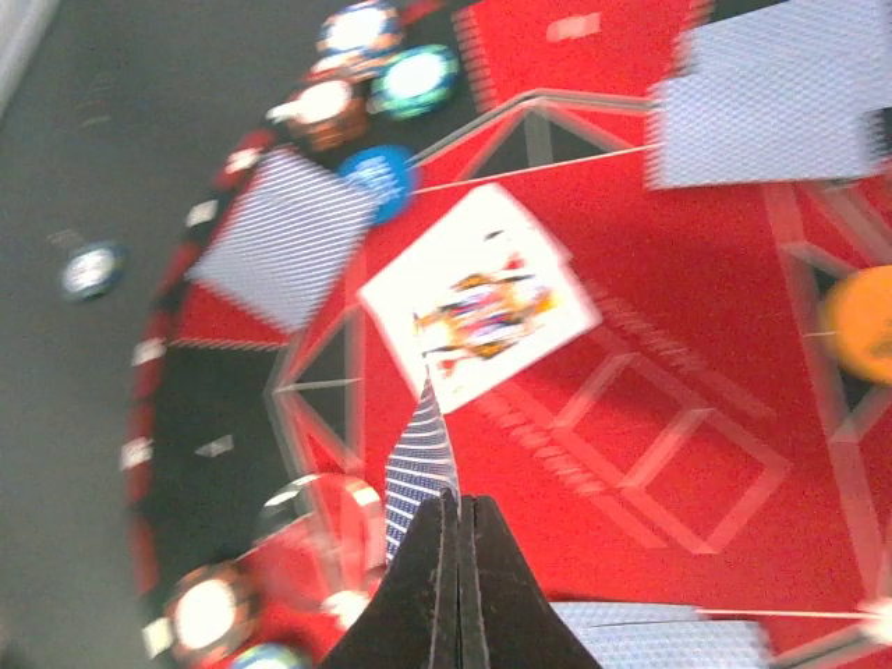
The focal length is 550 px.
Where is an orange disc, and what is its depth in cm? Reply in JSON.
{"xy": [863, 325], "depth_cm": 21.0}
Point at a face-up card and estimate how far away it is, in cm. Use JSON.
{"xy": [481, 298], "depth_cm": 26.3}
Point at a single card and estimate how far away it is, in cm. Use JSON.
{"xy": [421, 452], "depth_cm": 11.3}
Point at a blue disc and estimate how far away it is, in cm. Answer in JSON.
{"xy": [378, 180], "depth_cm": 29.9}
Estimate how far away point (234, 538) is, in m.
0.271
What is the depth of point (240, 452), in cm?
28.4
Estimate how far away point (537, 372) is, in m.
0.248
